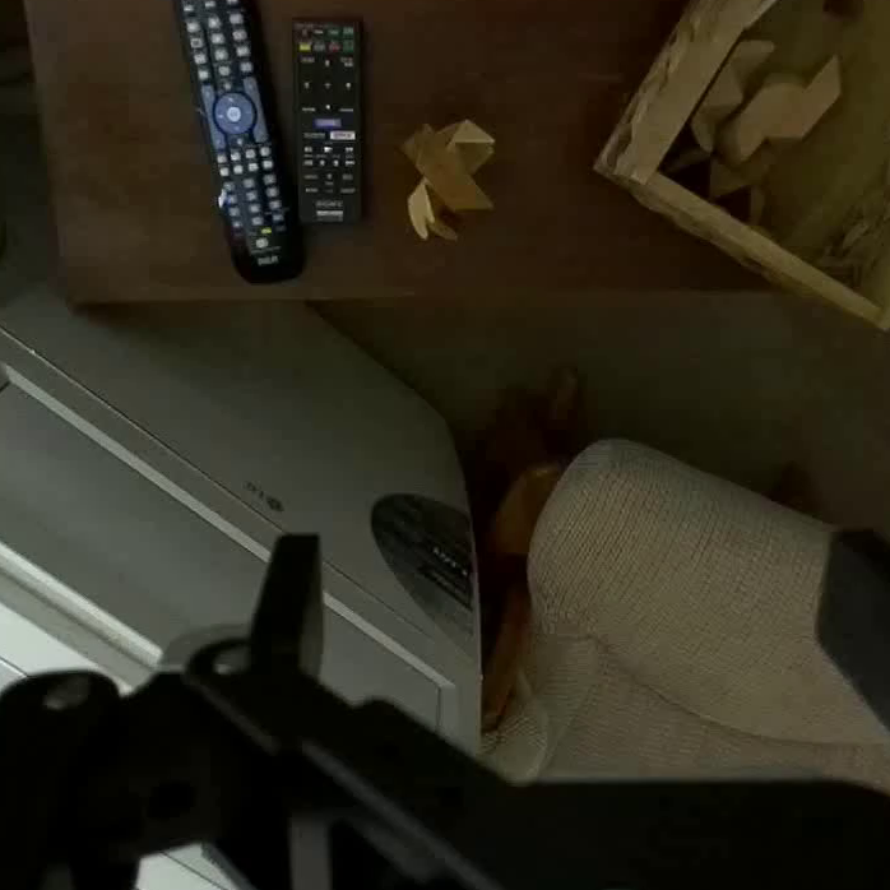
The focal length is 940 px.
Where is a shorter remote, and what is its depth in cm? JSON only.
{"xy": [328, 40], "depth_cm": 61.8}
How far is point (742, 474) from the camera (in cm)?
141.0
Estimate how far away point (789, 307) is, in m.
1.32
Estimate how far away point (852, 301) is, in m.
0.60
